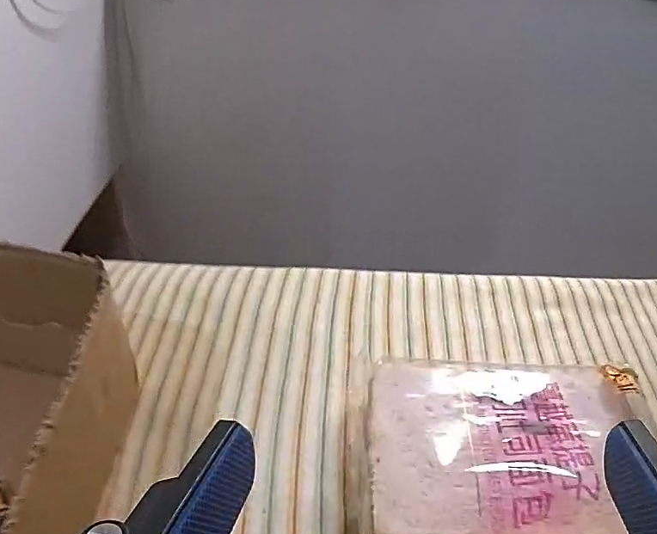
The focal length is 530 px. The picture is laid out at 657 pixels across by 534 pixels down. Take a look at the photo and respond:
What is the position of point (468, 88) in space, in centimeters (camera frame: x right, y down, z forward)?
(17.0, -22.9, 62.9)

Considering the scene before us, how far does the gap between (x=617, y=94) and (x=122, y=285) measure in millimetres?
653

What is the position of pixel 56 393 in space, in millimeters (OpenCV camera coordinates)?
(-120, 52, 204)

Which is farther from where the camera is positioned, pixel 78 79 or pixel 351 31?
pixel 351 31

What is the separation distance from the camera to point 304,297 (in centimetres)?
26.9

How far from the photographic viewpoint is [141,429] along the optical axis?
202 mm

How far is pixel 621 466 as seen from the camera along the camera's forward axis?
0.092 metres

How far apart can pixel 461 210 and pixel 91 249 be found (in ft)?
1.732

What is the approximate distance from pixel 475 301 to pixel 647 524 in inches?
7.66

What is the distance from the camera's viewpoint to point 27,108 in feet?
1.427

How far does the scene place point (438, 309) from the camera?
26.3cm

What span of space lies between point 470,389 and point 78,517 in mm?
143

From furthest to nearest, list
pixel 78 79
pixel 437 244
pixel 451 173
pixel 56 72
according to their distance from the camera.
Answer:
pixel 437 244
pixel 451 173
pixel 78 79
pixel 56 72

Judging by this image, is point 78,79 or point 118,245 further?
point 118,245

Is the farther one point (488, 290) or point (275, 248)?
point (275, 248)

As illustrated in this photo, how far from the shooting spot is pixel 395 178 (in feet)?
2.336

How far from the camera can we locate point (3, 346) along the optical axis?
206 millimetres

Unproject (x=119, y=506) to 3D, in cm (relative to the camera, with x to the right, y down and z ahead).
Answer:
(-8.2, 8.6, 17.3)

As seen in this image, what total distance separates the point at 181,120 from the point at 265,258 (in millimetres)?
243

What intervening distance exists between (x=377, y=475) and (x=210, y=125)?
1.958ft

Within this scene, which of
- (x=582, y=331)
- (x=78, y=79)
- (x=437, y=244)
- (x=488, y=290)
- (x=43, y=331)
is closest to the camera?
(x=43, y=331)

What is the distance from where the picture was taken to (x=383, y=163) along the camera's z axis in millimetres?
699

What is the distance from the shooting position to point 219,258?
79.4 centimetres
